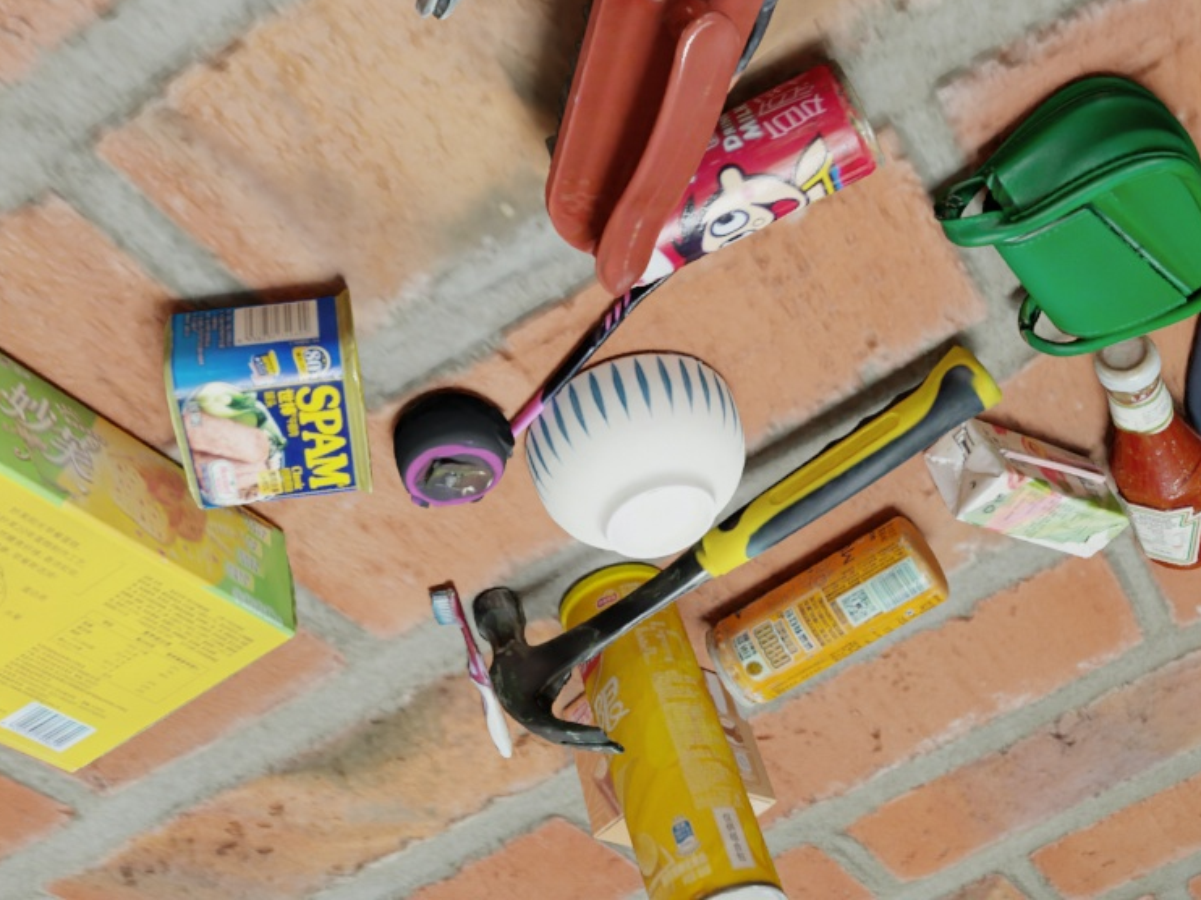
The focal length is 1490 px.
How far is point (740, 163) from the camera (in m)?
0.632
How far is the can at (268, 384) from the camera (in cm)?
68.7
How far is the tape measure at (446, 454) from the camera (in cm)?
74.9
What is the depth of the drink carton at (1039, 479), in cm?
87.6
